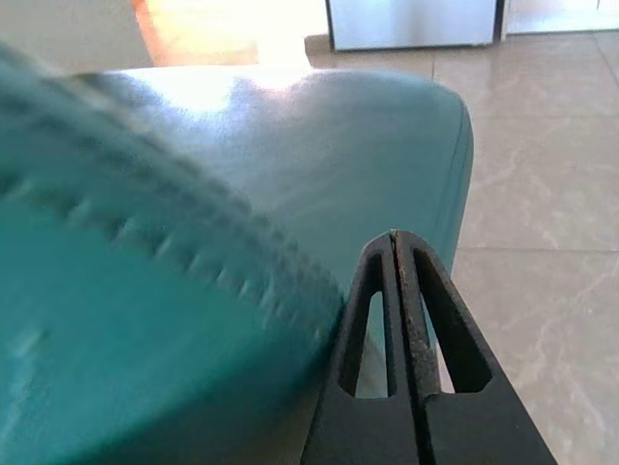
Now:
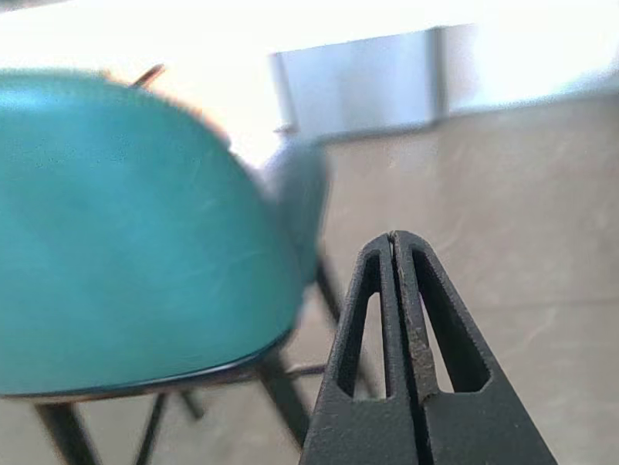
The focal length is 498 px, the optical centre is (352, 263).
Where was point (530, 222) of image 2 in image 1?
[595, 160]
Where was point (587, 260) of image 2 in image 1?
out of view
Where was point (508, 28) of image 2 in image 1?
out of view
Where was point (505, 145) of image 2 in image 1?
[569, 74]
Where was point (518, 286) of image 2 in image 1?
[579, 229]
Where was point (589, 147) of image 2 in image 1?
out of view
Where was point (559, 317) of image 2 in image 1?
out of view
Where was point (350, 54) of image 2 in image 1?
out of view
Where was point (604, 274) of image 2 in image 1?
out of view
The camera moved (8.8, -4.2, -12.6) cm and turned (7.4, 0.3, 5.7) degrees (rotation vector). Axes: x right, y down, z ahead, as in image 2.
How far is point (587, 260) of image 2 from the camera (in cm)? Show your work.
Match in image 1: out of view, so can't triangulate
Estimated depth ≈ 127.7 cm
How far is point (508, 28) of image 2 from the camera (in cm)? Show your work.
Match in image 1: out of view, so can't triangulate
Estimated depth ≈ 185.1 cm
